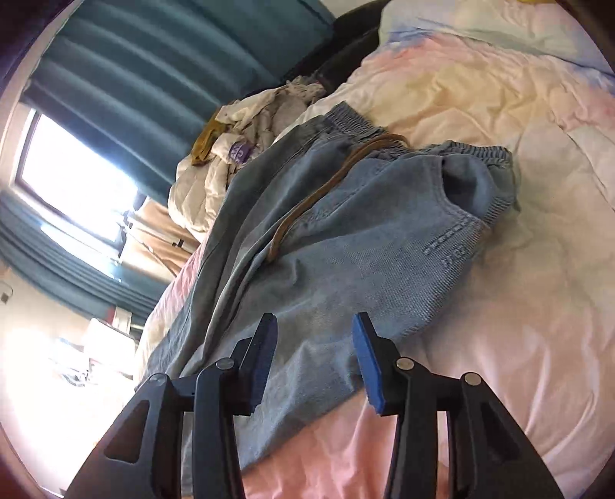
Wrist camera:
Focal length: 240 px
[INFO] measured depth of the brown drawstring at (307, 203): 31.3 cm
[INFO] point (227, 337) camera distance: 36.9 cm
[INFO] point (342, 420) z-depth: 20.4 cm
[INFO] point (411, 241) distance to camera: 20.4 cm
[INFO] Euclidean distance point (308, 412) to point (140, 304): 193.0 cm
